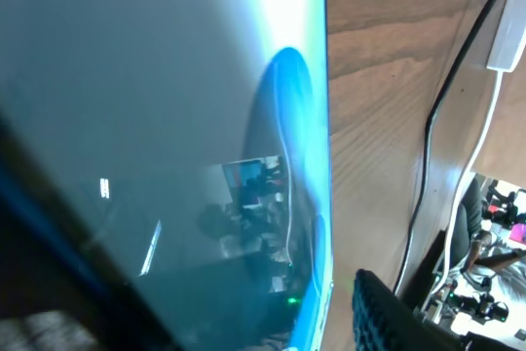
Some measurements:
The white plug at [518, 18], left of the hand or right of it?

Right.

Give the vertical distance between the gripper's pointing direction and the white plug at [518, 18] in the hand-mounted camera view.

Up by 7.6 centimetres.

please estimate depth for the white plug at [518, 18]

29.9 centimetres.

